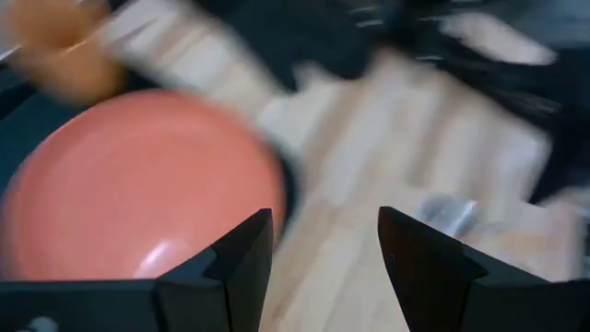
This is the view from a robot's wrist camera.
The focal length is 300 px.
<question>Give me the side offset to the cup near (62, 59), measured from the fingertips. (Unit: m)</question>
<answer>Probably 0.230 metres left.</answer>
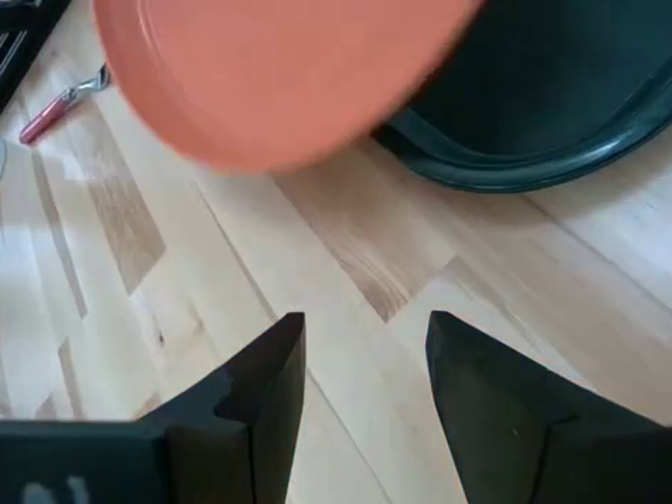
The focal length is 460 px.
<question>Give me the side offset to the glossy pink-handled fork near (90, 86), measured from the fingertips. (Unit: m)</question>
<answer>Probably 0.234 metres left.</answer>
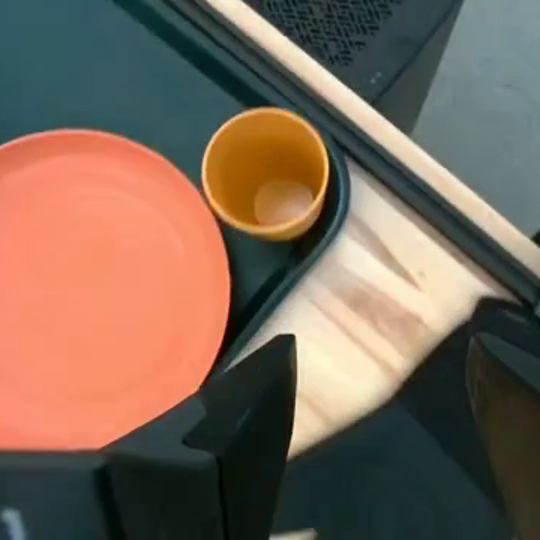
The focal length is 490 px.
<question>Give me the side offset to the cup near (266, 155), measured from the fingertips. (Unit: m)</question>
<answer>Probably 0.064 metres left.</answer>
